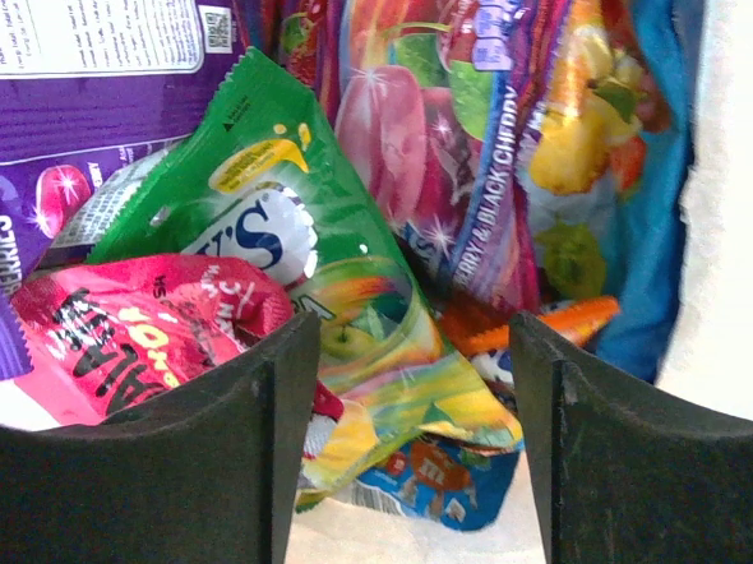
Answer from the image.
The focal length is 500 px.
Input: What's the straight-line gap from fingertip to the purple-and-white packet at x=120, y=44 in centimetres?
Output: approximately 10.0 centimetres
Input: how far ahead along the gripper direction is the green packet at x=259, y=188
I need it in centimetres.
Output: approximately 2.8 centimetres
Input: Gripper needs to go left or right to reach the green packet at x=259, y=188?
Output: left
